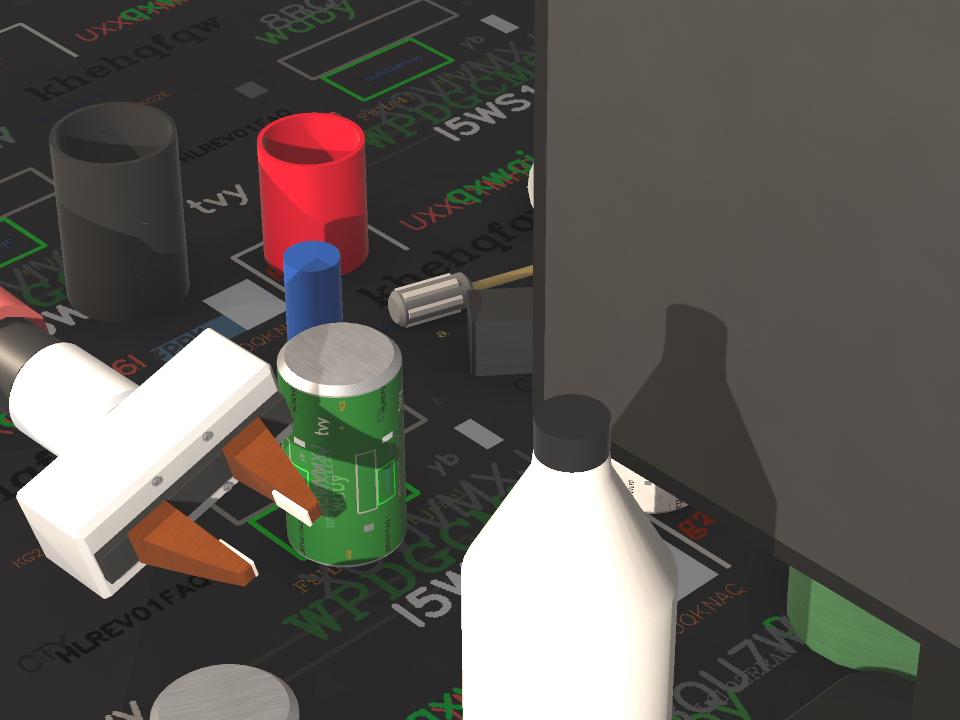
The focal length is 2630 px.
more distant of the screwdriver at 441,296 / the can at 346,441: the screwdriver
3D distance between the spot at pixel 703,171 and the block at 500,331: 0.41 metres
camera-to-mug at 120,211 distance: 1.58 metres
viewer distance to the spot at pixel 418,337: 1.61 metres
